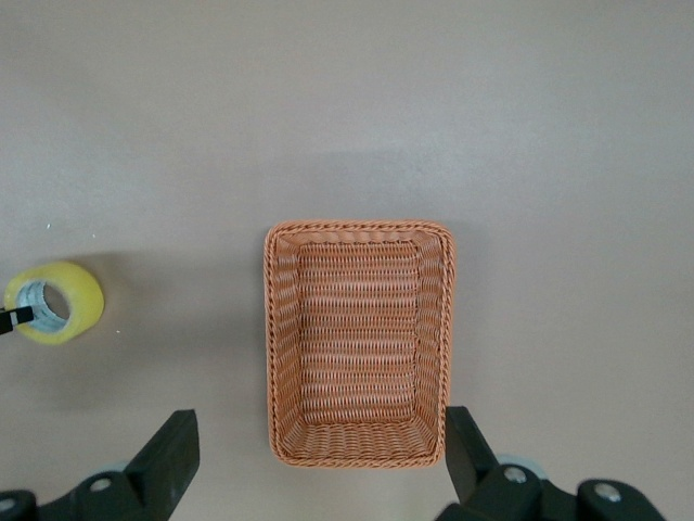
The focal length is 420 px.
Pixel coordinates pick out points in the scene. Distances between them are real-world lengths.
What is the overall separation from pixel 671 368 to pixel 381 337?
42.6cm

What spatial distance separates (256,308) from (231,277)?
0.06 metres

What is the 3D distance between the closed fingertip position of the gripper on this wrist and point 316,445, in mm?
480

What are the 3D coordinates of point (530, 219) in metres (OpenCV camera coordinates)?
(0.251, -0.059, 0.581)

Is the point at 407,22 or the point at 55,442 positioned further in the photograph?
the point at 55,442

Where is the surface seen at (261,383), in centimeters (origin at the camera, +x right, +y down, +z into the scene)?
(-13.2, 18.2, 62.8)

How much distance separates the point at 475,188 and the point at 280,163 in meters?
0.27

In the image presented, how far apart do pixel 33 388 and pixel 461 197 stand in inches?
27.86

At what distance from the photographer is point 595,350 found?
605 millimetres

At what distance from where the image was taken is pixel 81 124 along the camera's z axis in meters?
0.58

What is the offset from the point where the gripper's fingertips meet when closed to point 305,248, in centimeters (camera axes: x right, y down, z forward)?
(-5.2, -8.0, 42.8)

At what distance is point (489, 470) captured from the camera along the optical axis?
4.41 inches

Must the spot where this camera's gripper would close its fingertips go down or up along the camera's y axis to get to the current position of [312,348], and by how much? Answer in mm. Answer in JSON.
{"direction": "down", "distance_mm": 67}

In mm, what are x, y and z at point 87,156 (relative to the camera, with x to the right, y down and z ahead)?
(-371, -149, 589)

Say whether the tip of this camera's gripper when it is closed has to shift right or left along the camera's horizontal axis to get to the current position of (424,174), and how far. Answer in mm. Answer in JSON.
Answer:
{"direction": "right", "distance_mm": 114}

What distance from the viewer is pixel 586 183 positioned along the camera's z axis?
571 millimetres

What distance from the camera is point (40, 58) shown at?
570mm

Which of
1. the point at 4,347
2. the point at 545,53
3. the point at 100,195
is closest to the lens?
the point at 545,53

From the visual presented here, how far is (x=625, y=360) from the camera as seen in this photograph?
1.988 feet

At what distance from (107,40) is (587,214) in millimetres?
697

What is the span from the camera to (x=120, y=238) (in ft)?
1.99

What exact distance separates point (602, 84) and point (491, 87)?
0.15 m

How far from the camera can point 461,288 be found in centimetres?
59.8

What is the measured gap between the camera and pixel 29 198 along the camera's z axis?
1.973 feet

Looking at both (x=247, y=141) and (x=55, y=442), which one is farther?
(x=55, y=442)

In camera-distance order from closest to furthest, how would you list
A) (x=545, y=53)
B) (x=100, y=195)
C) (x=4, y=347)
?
(x=545, y=53), (x=100, y=195), (x=4, y=347)

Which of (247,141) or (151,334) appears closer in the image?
(247,141)
